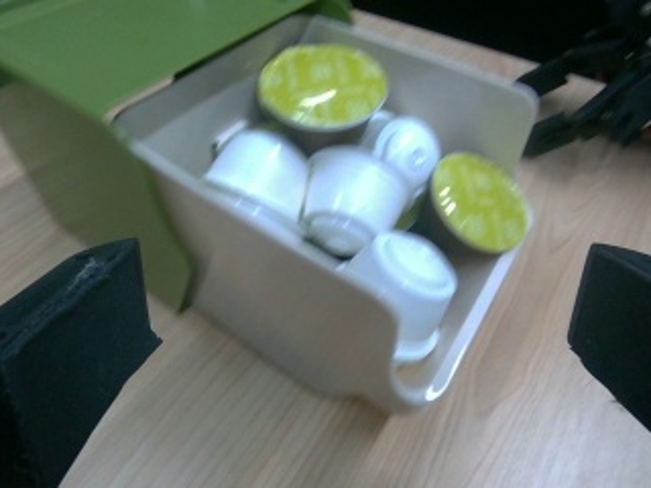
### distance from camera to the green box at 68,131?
6.8 inches.

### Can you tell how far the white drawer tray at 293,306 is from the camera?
6.5 inches.

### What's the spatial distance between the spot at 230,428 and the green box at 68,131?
5.8 inches.

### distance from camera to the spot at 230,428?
8.2 inches.

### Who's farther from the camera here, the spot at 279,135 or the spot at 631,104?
The spot at 631,104.

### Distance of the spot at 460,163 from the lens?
8.5 inches.

